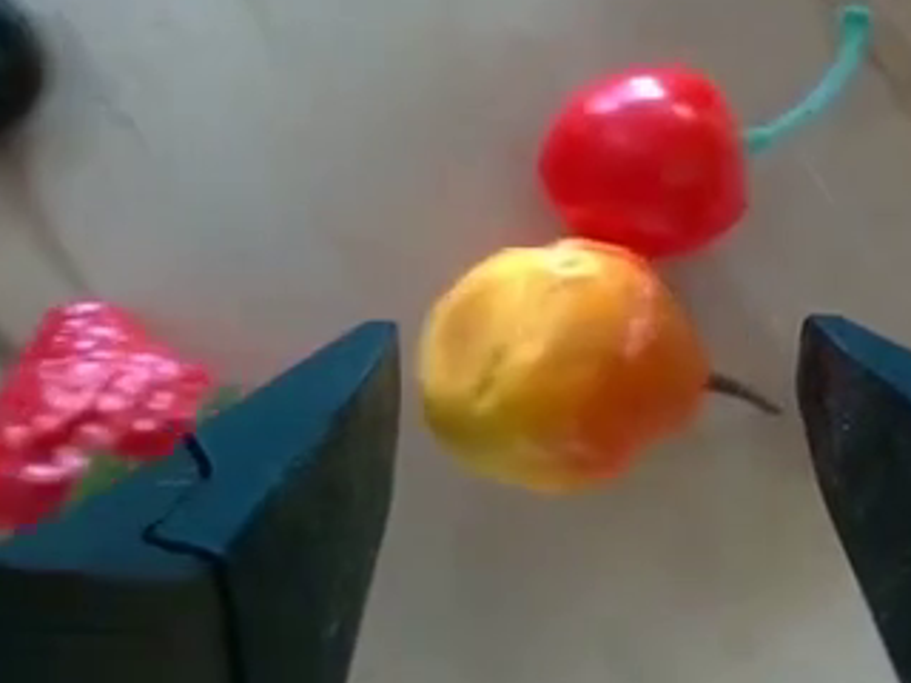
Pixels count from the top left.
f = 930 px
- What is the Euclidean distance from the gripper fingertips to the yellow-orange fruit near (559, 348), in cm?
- 1.3 centimeters
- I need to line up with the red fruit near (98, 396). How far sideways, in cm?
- left 5.7 centimeters
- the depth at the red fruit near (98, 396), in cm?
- 10.0 centimeters
